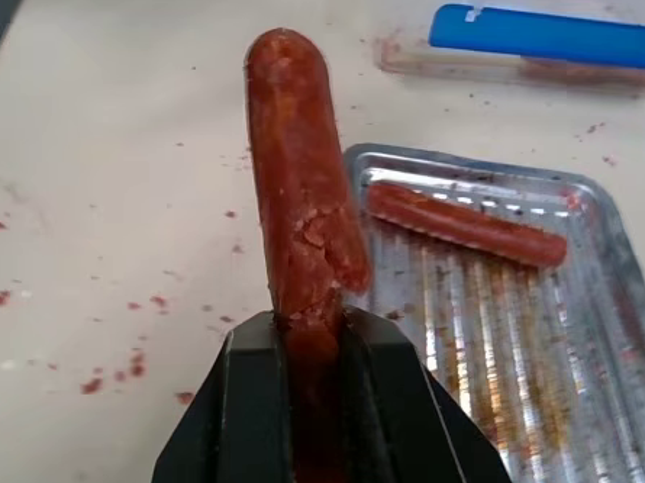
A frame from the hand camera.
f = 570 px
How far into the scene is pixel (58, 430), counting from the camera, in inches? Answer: It's 7.5 inches away.
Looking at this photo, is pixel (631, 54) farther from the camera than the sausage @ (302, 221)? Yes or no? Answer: Yes.
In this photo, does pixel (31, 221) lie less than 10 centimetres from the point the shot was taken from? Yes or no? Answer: No.
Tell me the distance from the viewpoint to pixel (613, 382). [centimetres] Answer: Pixel (613, 382) sits about 23.6 centimetres away.
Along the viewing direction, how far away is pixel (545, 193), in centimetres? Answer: Close to 30.5 centimetres.
